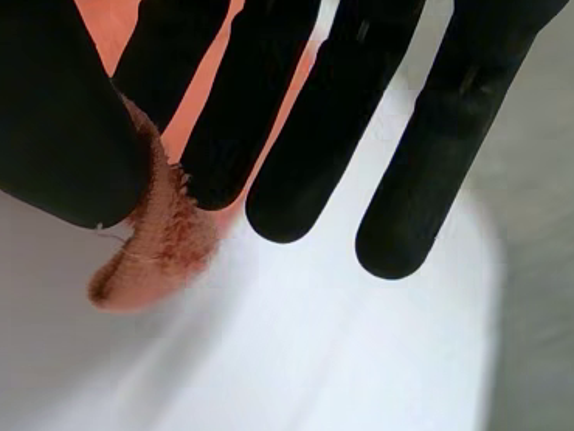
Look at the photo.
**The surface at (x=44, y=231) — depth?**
I'd say 19.6 cm.

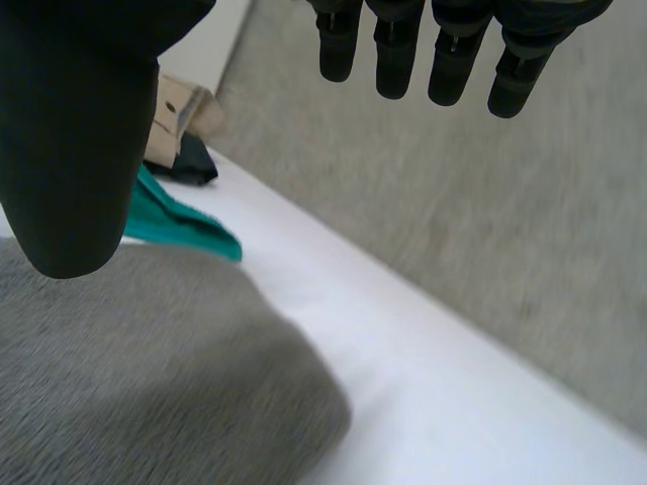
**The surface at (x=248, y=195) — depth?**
I'd say 72.5 cm.

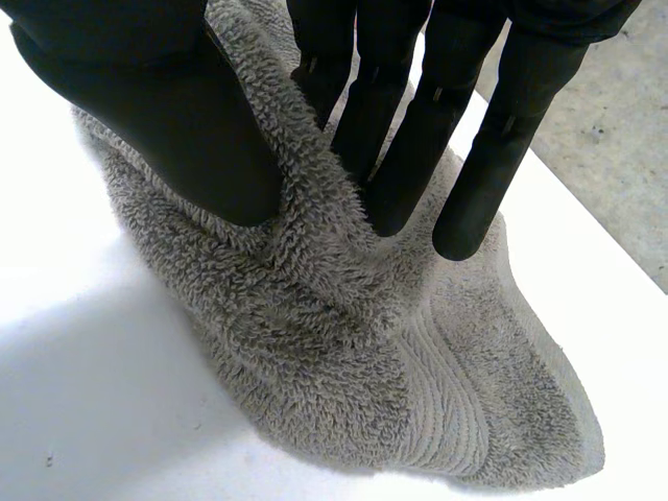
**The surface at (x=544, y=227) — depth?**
I'd say 40.9 cm.

